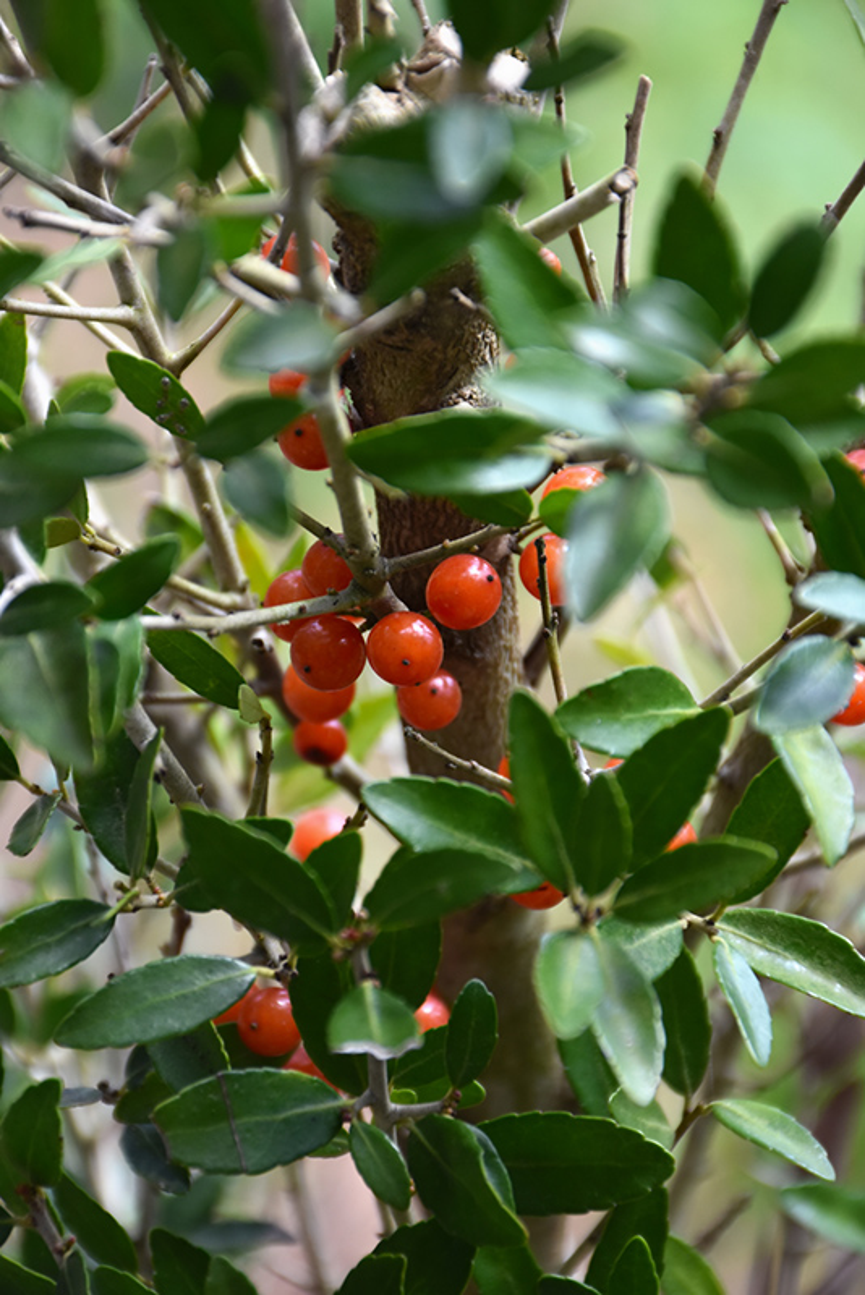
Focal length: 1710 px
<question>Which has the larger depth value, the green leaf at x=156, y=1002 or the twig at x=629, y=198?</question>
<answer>The twig sits farther back.</answer>
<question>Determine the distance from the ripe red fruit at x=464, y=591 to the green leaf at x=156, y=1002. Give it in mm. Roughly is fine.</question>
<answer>About 48 millimeters, straight-line.</answer>
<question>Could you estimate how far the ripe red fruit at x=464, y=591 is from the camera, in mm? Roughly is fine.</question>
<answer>About 162 millimeters from the camera.</answer>
